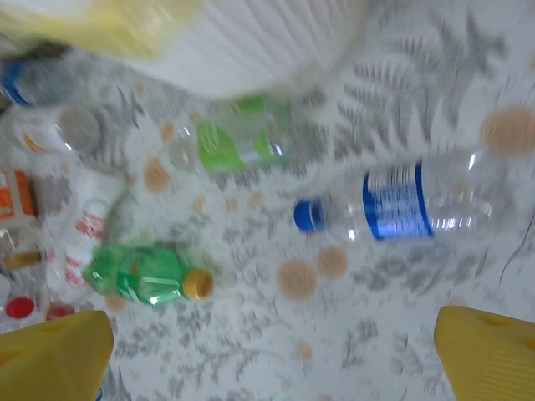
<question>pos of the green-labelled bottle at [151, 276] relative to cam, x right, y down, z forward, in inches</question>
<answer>(-4.7, 3.0, 13.0)</answer>
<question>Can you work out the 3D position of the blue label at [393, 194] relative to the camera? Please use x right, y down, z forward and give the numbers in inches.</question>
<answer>(3.3, -0.2, 8.8)</answer>
